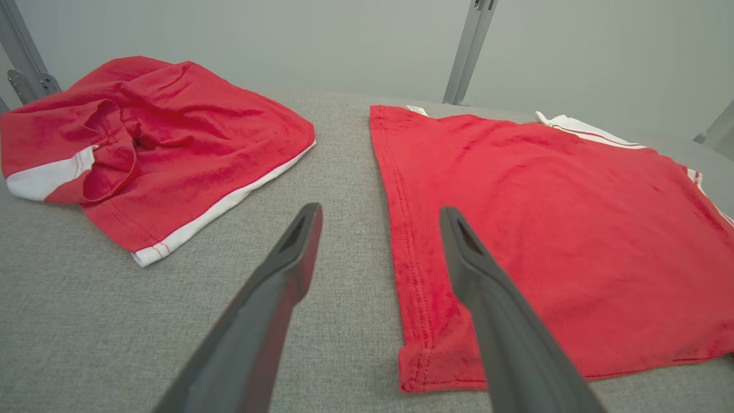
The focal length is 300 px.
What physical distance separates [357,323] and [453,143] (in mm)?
228

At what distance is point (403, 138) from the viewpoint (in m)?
0.324

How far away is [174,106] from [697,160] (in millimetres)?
758

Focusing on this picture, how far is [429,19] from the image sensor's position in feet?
2.060

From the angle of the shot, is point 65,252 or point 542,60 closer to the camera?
point 65,252

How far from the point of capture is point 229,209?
230mm

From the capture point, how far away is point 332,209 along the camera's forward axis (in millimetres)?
243

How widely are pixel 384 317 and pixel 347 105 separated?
0.944 feet

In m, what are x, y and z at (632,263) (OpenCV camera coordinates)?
(0.223, 0.048, 0.238)

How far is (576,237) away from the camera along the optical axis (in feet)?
0.822

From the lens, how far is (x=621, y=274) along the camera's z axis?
0.752 feet

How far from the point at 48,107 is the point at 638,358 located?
50.8 cm

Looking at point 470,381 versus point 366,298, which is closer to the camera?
point 470,381

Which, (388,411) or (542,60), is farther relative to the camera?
(542,60)

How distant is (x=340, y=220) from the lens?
0.771ft

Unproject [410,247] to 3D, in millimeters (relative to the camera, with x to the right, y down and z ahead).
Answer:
(31, 29, 213)

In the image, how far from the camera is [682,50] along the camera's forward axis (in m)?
0.726

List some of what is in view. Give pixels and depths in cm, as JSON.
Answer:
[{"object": "garment", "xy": [559, 232], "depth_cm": 25.1}]
